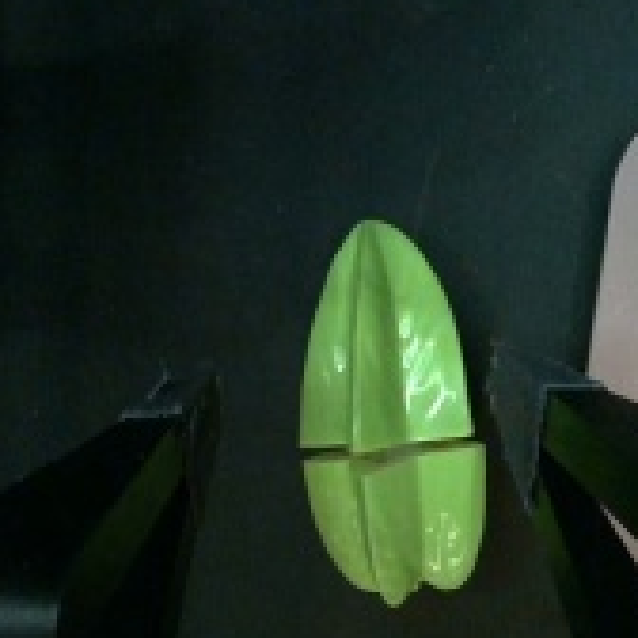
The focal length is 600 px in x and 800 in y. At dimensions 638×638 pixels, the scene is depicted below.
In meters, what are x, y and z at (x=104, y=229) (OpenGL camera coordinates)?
(-0.090, 0.028, -0.252)

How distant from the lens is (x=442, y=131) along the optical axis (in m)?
0.185

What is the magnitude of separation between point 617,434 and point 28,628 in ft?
0.289

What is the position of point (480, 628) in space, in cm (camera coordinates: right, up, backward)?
(5.2, -7.5, -19.2)

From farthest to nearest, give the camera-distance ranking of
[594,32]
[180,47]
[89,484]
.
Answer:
[180,47]
[594,32]
[89,484]

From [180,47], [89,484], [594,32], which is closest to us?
[89,484]

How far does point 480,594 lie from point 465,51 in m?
0.128

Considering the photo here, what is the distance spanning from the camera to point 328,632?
21.6 centimetres

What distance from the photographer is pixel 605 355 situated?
0.539 feet

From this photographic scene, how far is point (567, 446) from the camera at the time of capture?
0.358 ft

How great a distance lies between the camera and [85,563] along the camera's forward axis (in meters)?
0.077

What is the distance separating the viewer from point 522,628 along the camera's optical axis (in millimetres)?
185

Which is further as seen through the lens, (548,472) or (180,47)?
(180,47)

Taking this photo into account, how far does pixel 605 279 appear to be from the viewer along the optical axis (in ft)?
0.535

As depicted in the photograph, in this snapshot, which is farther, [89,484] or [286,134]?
[286,134]

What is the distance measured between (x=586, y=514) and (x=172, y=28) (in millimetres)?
193

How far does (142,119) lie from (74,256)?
5.7cm

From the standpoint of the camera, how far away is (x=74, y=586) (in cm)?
7.4

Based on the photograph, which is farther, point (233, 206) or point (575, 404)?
point (233, 206)

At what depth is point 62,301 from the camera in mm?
265

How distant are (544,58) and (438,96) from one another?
0.032 meters

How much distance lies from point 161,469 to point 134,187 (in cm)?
15.6

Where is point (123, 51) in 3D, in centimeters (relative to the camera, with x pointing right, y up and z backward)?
(-7.9, 8.2, -24.2)
